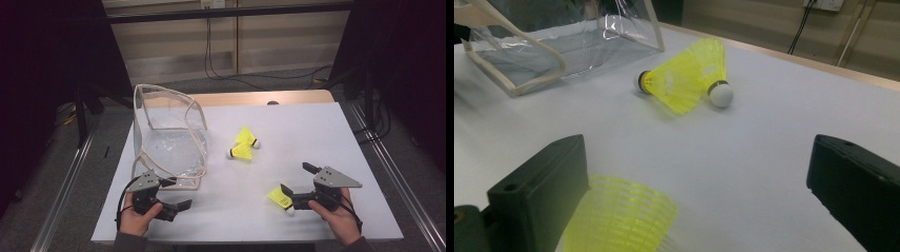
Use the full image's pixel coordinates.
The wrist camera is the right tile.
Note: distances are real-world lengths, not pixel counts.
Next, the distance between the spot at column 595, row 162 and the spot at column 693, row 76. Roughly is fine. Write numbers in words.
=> Six inches
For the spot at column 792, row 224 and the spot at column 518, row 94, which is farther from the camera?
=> The spot at column 518, row 94
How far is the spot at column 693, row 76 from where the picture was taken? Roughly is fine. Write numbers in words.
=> Eleven inches
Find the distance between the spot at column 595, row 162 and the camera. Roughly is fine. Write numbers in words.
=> Eight inches
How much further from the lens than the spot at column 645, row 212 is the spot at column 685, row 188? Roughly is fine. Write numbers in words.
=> Three inches
